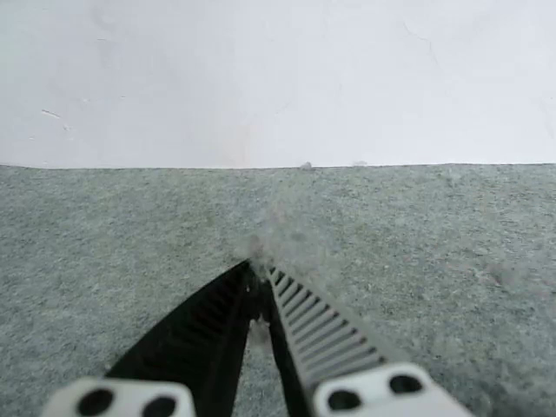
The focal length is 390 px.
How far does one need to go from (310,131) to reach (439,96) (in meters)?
0.14

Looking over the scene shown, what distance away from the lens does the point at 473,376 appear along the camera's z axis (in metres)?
0.23

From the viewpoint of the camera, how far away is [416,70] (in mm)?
394

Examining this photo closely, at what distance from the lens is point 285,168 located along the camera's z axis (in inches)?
17.90

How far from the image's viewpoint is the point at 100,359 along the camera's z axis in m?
0.24

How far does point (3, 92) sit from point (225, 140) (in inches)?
10.02

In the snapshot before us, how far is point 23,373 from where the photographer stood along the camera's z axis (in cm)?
23.8

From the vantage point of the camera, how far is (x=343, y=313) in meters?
0.10

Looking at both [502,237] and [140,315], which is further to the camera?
[502,237]

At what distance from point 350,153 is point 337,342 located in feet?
1.23

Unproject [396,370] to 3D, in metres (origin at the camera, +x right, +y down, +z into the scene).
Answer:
(0.024, 0.032, 0.079)

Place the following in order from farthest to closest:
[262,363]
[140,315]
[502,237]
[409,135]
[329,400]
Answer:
1. [409,135]
2. [502,237]
3. [140,315]
4. [262,363]
5. [329,400]

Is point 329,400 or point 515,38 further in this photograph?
point 515,38

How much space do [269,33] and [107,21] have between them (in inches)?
6.38

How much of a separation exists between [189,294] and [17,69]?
0.33 metres

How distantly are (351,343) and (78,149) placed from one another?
47.2cm

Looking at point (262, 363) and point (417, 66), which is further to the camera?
point (417, 66)

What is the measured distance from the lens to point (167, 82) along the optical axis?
0.42 metres

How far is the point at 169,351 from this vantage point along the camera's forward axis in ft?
0.29

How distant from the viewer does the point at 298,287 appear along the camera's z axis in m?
0.12

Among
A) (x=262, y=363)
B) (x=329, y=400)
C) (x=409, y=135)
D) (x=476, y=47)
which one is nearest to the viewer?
(x=329, y=400)

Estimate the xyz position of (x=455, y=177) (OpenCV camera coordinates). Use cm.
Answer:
(19.0, -3.4, 42.1)

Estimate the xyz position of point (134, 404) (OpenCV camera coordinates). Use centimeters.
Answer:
(-2.6, 3.5, 7.1)
